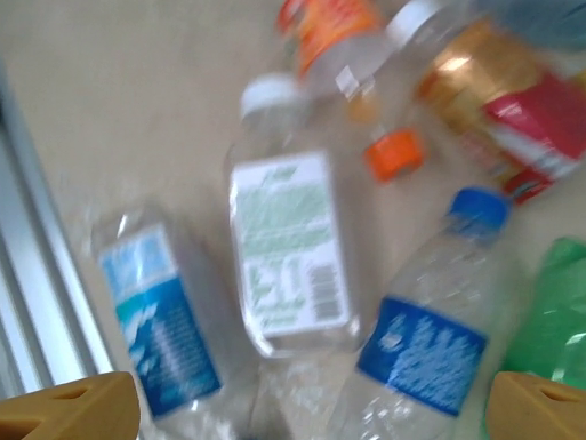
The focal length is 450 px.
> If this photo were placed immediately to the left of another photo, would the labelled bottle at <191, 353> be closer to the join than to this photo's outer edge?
no
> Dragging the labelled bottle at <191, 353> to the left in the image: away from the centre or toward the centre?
away from the centre
